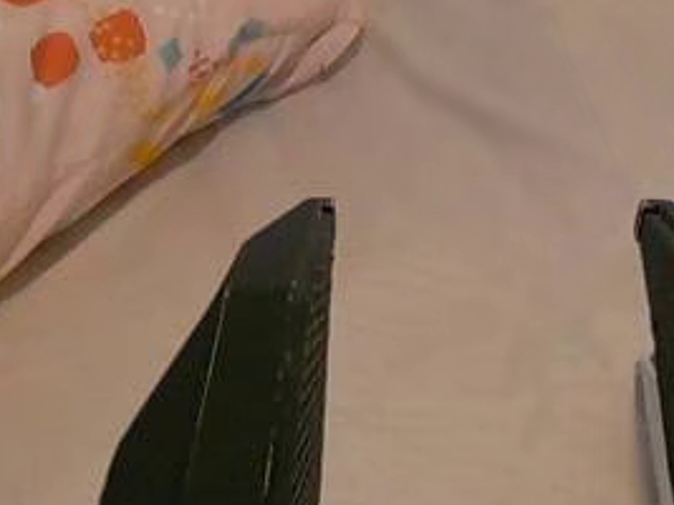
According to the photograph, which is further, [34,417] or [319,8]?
[319,8]

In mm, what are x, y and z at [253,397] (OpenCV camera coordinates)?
(-6, 11, 79)

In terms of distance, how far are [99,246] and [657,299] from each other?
0.468 metres

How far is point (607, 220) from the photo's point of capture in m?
0.507

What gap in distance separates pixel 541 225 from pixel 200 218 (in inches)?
7.14

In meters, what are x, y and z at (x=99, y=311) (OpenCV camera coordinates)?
(-0.112, 0.027, 0.504)

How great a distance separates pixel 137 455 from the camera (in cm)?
7.7

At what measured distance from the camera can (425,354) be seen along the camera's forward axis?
45.0 centimetres

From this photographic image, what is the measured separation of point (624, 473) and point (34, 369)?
0.850 feet

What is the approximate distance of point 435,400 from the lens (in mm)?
427

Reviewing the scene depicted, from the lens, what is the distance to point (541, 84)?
62.1 centimetres

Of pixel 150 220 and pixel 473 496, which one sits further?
pixel 150 220

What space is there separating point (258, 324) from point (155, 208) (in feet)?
1.629

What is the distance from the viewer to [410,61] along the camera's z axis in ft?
2.183

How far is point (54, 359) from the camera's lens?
480 mm

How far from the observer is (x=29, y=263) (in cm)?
54.0

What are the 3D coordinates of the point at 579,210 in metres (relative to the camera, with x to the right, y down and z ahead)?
(0.124, -0.022, 0.518)

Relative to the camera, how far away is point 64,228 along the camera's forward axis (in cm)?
56.4

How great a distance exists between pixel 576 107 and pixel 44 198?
304mm

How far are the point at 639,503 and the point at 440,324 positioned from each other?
0.405ft
